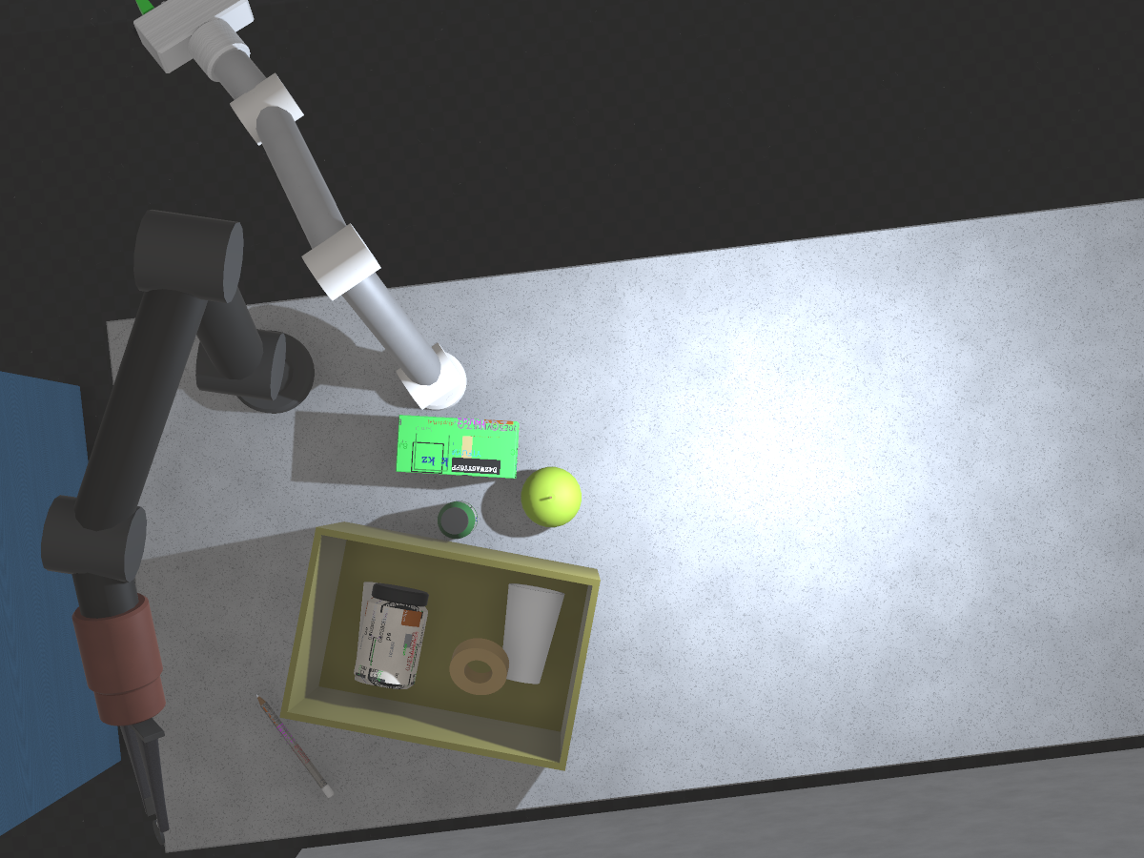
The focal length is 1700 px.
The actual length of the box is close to 0.13 m.
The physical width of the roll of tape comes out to 0.06 m.
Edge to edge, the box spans 0.06 m.
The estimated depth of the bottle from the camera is 1.90 m.
